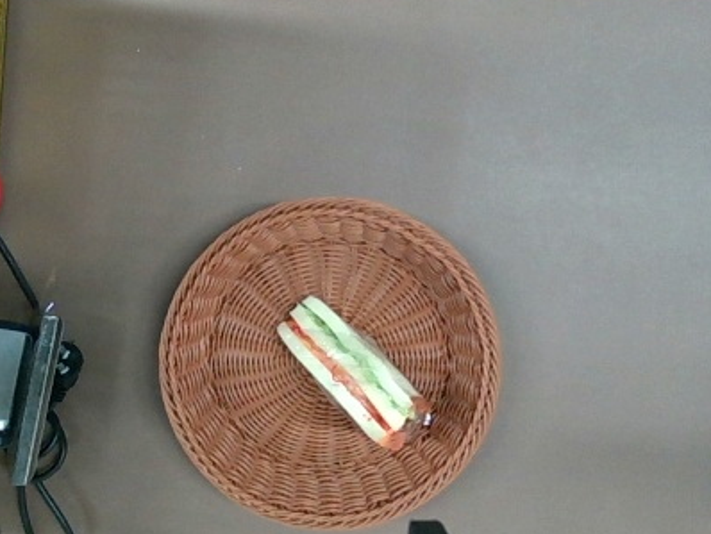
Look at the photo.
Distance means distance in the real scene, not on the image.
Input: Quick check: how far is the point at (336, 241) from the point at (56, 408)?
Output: Looks like 311 millimetres.
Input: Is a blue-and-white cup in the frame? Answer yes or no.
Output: no
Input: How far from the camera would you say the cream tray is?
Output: No cream tray in view, so I can't say.
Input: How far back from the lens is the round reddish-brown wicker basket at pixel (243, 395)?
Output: That's 634 millimetres.
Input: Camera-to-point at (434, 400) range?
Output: 642 millimetres.
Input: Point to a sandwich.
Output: (352, 374)
